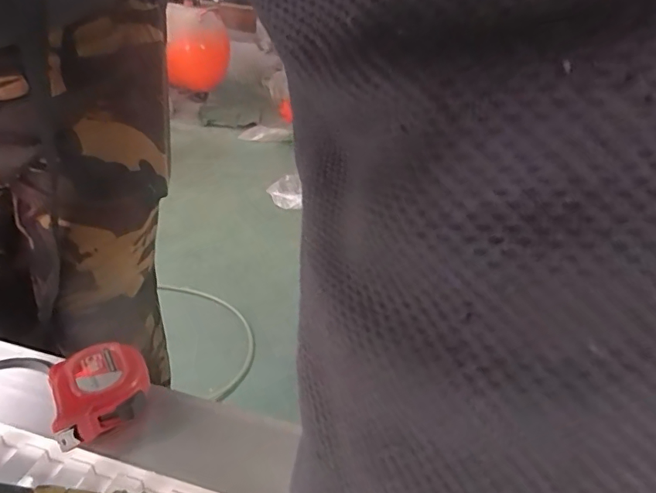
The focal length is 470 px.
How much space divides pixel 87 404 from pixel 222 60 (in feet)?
8.675

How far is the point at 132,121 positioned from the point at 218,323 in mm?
837

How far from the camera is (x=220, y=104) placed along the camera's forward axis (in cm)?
265.3

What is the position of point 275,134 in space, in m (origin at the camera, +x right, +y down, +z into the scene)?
(-0.303, -0.630, 2.610)

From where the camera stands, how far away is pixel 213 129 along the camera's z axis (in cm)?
249.4

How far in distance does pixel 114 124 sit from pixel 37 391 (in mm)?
243

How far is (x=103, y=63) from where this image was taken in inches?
16.41

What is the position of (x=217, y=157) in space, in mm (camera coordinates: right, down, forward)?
(-498, -398, 2082)

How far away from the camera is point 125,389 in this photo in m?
0.345

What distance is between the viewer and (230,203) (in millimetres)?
1826

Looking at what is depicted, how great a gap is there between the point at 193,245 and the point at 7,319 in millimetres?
1064

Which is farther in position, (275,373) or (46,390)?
(275,373)

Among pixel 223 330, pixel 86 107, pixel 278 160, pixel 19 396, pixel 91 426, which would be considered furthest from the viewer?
pixel 278 160

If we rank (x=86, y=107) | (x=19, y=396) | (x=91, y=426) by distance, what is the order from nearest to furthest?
(x=91, y=426) < (x=19, y=396) < (x=86, y=107)

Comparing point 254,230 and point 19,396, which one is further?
point 254,230

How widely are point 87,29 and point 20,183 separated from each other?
164 millimetres

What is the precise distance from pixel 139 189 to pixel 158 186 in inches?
1.25

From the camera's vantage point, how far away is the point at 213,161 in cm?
203.2

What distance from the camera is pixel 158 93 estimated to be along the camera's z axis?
450mm

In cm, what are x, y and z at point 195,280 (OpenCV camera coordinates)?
(-40.9, 10.4, 142.3)

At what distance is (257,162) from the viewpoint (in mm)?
2553

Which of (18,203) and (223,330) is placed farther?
(223,330)

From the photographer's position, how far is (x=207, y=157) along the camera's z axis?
6.637 feet
